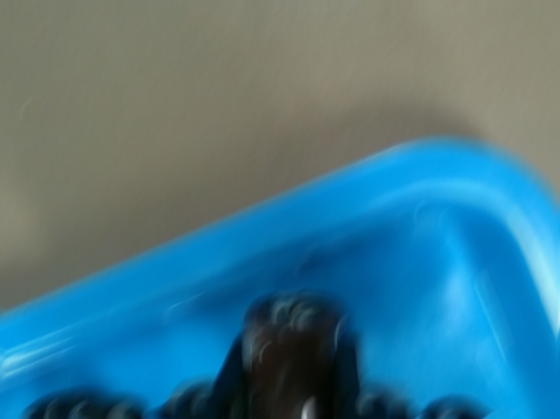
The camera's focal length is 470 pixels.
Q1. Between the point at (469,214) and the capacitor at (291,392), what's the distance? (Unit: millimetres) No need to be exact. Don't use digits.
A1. Seventy-one millimetres

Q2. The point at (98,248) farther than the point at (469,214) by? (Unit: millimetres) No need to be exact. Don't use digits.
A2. Forty-six millimetres

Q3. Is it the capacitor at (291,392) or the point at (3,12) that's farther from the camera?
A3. The point at (3,12)

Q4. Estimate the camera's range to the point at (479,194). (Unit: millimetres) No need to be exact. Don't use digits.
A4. One hundred eighteen millimetres

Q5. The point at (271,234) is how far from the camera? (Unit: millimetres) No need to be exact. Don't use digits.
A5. One hundred thirty millimetres

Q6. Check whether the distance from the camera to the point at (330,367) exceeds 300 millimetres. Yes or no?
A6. No

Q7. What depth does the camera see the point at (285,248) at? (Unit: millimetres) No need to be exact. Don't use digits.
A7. One hundred thirty millimetres

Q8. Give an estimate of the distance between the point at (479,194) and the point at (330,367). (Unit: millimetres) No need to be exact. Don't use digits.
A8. Sixty-four millimetres

